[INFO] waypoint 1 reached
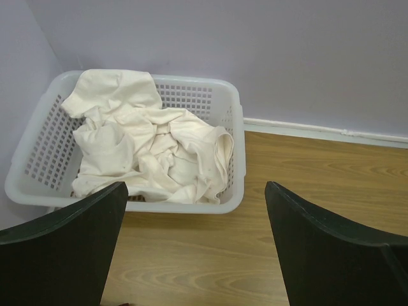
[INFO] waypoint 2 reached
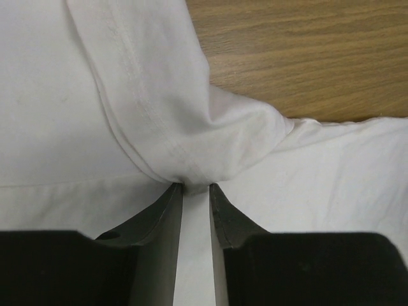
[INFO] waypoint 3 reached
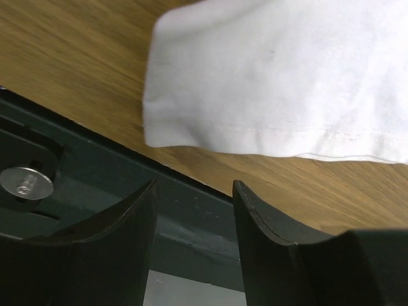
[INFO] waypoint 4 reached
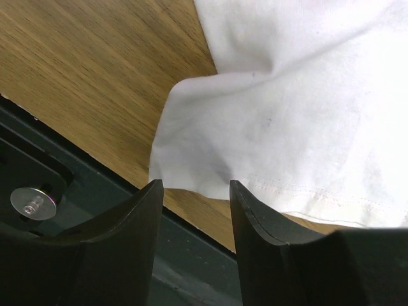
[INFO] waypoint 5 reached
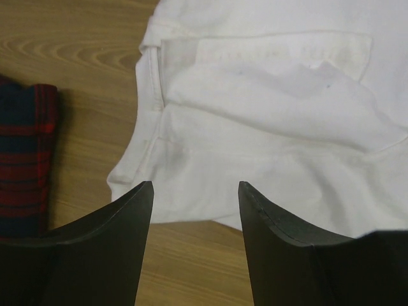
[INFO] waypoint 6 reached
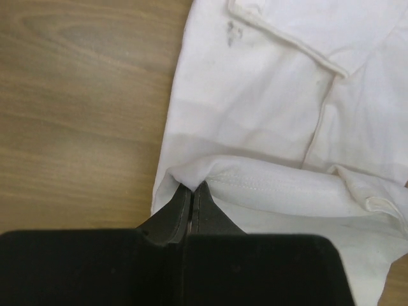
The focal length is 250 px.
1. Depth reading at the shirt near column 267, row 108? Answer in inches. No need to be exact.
8 inches
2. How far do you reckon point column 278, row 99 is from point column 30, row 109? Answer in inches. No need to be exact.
7 inches
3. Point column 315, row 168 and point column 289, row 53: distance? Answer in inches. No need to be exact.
4 inches
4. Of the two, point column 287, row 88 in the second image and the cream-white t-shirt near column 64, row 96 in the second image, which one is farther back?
Point column 287, row 88 in the second image
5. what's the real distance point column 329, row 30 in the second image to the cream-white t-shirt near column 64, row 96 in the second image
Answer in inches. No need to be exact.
7 inches
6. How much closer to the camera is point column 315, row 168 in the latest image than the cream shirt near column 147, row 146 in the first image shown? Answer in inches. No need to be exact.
11 inches
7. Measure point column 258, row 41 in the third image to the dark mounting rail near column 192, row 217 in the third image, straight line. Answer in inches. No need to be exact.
6 inches
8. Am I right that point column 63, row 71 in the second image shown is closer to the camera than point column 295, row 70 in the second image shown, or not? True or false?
True
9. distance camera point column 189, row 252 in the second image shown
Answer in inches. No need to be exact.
7 inches
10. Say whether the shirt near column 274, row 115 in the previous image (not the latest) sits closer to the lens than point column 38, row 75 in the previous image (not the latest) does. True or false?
True
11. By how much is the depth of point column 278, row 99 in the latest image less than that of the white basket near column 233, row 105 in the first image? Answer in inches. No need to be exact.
10 inches
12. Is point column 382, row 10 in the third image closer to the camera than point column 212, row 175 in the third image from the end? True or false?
True
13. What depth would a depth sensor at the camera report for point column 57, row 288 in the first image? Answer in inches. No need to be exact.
3 inches
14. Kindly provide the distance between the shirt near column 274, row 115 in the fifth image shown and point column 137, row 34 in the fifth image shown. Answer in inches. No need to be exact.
6 inches
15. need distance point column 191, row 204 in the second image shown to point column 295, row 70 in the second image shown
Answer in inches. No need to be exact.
4 inches
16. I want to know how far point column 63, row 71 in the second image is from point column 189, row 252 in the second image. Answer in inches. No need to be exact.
5 inches
